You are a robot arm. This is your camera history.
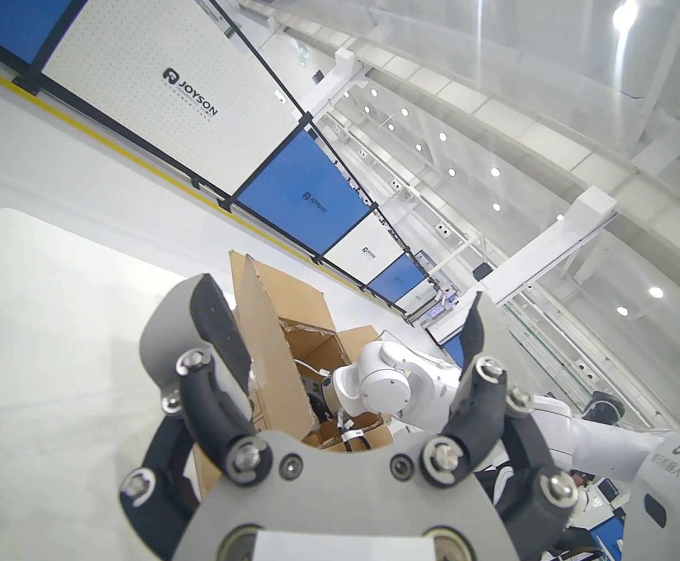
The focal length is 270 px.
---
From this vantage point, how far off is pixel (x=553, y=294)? approx. 5.90 m
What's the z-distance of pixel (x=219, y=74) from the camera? approx. 1.81 m
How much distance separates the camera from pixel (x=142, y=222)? approx. 1.55 m
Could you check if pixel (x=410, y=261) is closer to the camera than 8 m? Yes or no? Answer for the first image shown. yes
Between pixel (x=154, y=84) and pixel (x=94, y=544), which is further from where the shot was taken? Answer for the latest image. pixel (x=154, y=84)
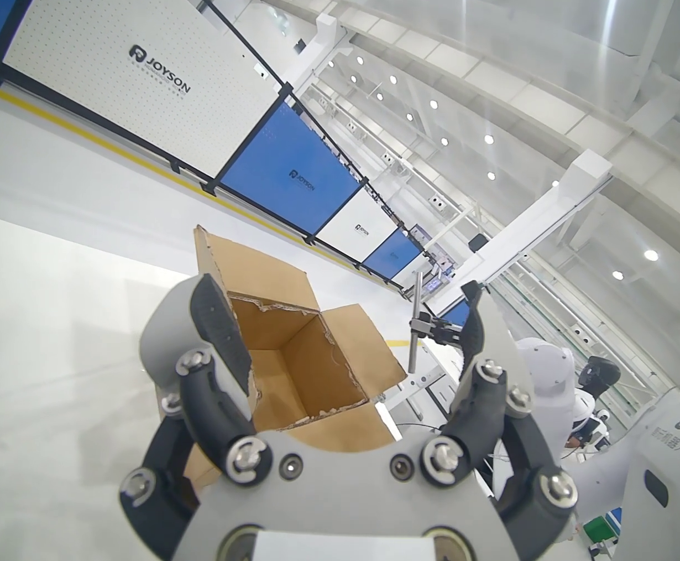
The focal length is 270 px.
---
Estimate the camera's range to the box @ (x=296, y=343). approx. 0.65 m
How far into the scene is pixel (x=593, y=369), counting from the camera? approx. 1.53 m
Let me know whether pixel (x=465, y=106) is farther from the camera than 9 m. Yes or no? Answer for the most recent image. no
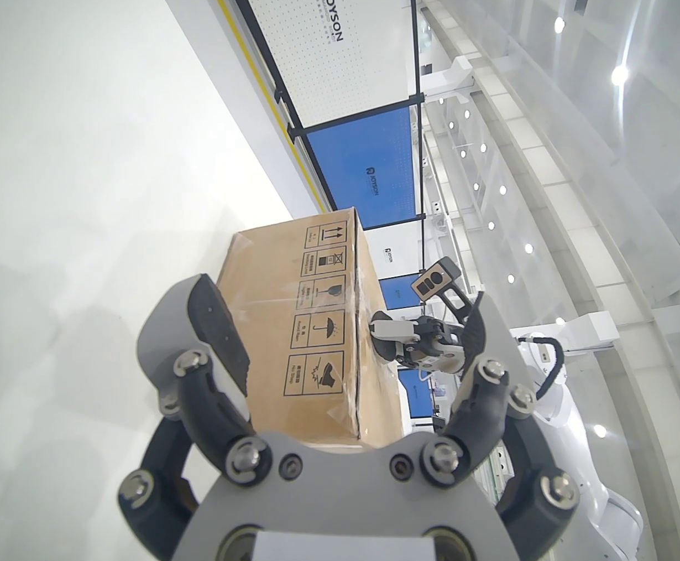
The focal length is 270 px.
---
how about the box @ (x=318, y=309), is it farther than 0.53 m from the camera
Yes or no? no
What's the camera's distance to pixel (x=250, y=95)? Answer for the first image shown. approx. 1.98 m
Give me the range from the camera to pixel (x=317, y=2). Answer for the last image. approx. 1.55 m
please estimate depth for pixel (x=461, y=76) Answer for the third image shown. approx. 5.60 m
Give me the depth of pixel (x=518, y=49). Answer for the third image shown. approx. 5.10 m
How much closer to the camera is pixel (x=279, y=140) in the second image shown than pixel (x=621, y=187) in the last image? 1.45 m
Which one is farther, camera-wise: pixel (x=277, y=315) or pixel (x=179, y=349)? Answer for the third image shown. pixel (x=277, y=315)
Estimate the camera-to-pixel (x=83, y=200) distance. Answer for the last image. approx. 0.18 m
